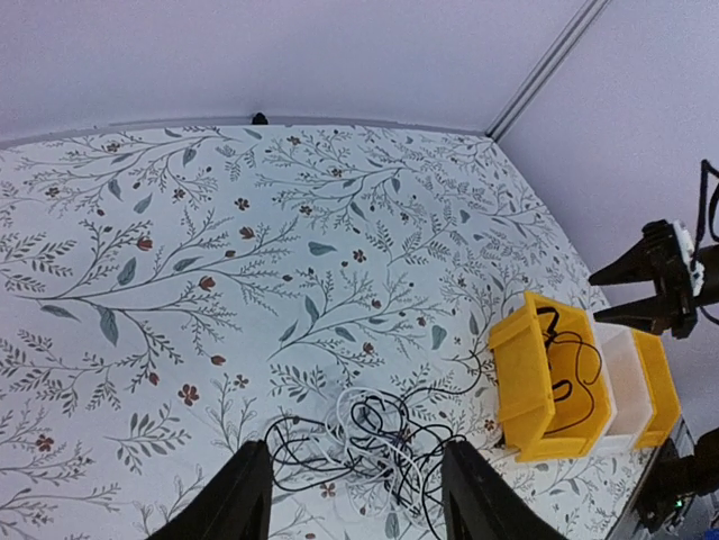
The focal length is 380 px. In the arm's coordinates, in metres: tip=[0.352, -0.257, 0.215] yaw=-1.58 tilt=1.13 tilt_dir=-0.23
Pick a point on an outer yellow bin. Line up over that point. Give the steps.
Outer yellow bin: at (530, 413)
Where the gripper would land: (239, 485)
Offset right in the image ≈ 0.261 m
Offset up in the image ≈ 0.067 m
Image right, in the arm's axes = (cos(yaw), sin(yaw)) = (cos(-1.58), sin(-1.58)) = (-0.009, -1.000)
Image up, in the arm's axes = (-sin(yaw), cos(yaw)) = (1.000, -0.009)
Move = offset right × image right + offset up × image up = 0.261 × (-0.009, -1.000) + 0.067 × (1.000, -0.009) = (0.065, -0.262) m
Target = tip + move = (0.352, -0.257) + (0.065, -0.262) = (0.417, -0.519) m
Length of the move = √(0.065² + (-0.262)²) = 0.270 m
Lined up to begin with (within 0.02 m)? 0.270 ≥ 0.02, so no
